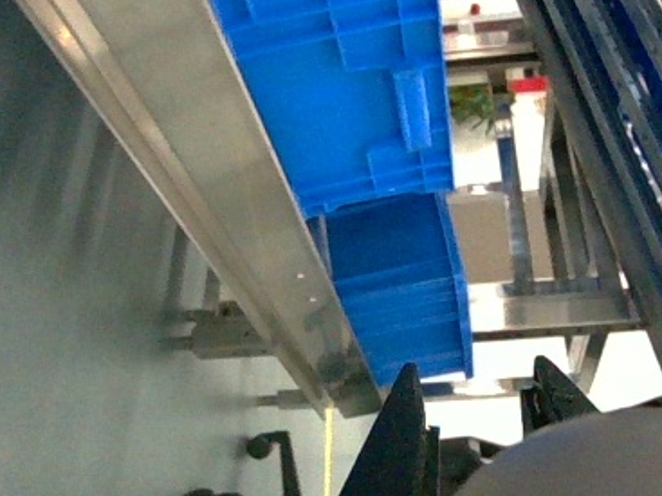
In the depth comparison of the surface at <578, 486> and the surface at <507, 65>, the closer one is the surface at <578, 486>.
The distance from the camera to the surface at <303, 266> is 75 centimetres.
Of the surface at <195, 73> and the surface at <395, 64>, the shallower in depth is the surface at <195, 73>.
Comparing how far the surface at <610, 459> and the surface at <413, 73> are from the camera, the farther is the surface at <413, 73>.
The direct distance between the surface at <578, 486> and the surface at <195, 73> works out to 44 centimetres.
